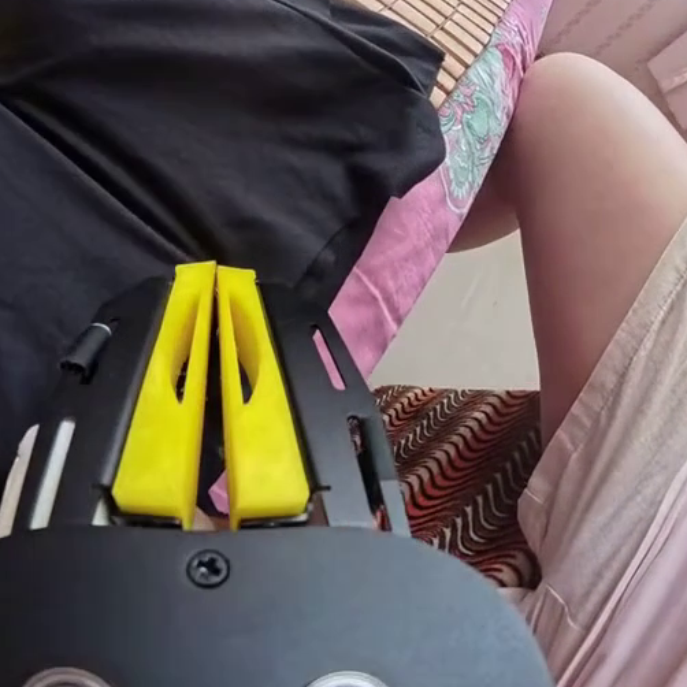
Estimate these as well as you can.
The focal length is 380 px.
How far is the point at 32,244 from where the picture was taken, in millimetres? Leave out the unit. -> 126
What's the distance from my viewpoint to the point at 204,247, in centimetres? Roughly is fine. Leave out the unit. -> 17
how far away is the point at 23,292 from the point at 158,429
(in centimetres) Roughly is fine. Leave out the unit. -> 12
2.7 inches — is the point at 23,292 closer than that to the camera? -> No
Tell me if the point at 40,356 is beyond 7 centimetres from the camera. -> Yes
